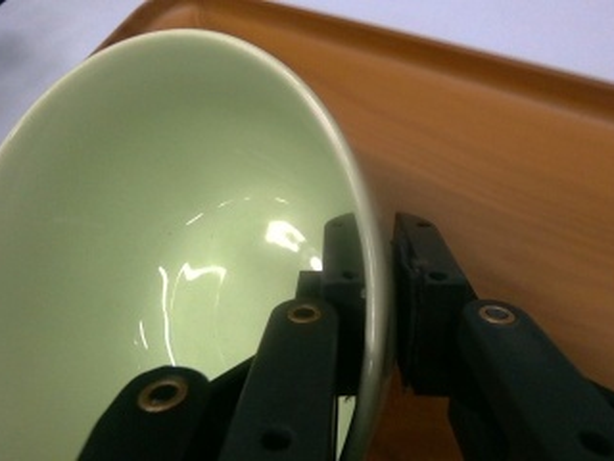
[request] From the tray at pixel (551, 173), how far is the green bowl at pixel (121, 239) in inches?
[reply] That's roughly 6.7 in.
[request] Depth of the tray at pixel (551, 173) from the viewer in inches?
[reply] Looks like 5.6 in.
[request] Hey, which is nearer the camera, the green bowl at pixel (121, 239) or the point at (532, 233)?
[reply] The nearer one is the point at (532, 233).
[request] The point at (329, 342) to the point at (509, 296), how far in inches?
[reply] Around 3.6 in, point to point.
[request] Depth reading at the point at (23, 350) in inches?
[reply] Around 6.4 in.
